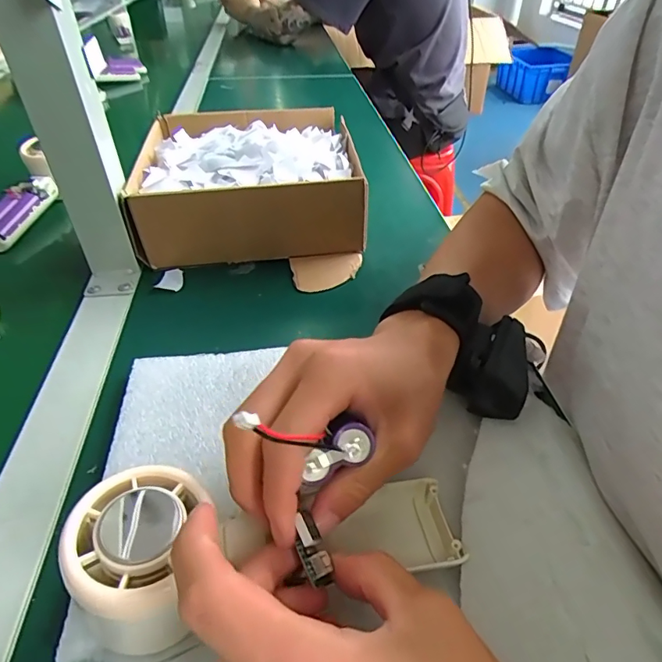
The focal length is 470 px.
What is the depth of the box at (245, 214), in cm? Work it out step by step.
Edge pixels: (123, 200), (368, 200)
Actual size ≈ 24.4 cm
Size in the image = 368 − 123 = 245 px
Distance from the camera = focal length × actual size / size in the image = 470 × 24.4 / 245 = 46.8 cm
